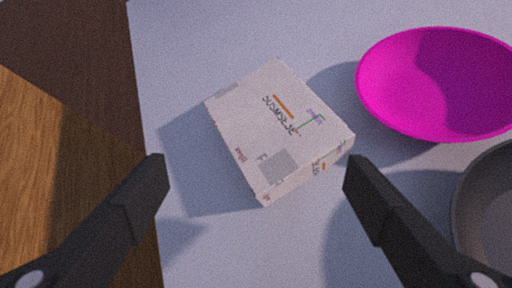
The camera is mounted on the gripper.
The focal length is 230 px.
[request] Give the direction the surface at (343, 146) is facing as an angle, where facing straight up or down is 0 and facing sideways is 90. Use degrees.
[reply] 89 degrees.
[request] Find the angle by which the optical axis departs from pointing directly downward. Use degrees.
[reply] 32 degrees.
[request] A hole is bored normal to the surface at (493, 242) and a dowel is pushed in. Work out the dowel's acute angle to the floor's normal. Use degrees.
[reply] 0 degrees.
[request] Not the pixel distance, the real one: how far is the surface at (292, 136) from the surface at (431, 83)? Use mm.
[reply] 124 mm.
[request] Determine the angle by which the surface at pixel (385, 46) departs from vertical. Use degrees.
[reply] 30 degrees.
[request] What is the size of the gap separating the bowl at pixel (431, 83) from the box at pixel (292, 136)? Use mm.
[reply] 21 mm.
